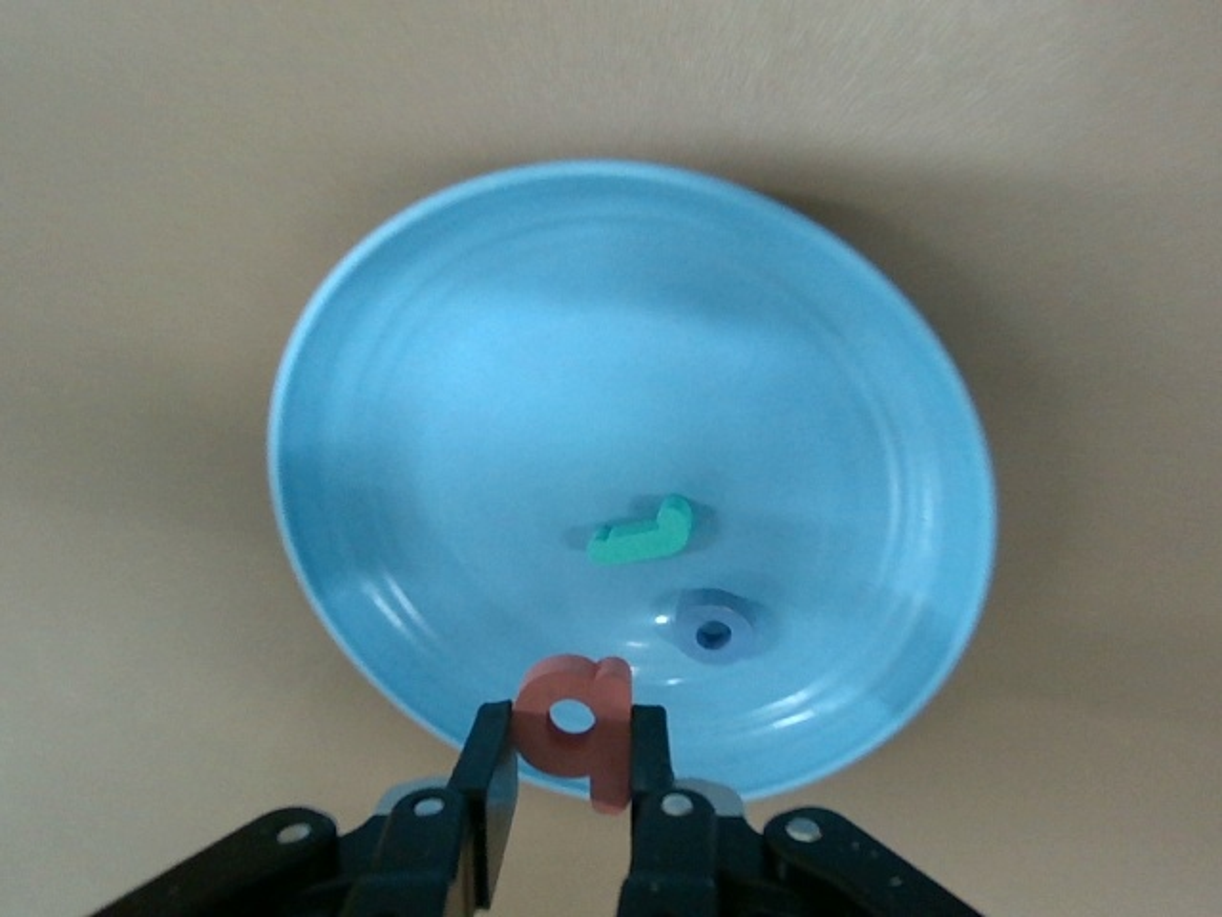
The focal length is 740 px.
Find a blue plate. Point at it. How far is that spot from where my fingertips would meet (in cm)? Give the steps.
Where the fingertips would meet: at (570, 746), depth: about 16.4 cm
Blue plate: at (573, 342), depth: about 19.9 cm
Ahead = object depth - fingertip depth = 19.9 - 16.4 = 3.5 cm
Right of the fingertips: about -0.1 cm
Down from the fingertips: about -9.6 cm
Distance = sqrt(ahead^2 + right^2 + down^2) = sqrt(3.5^2 + (-0.1)^2 + (-9.6)^2) = 10.2 cm
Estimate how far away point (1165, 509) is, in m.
0.19
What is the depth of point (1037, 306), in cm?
17.8
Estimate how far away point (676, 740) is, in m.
0.24
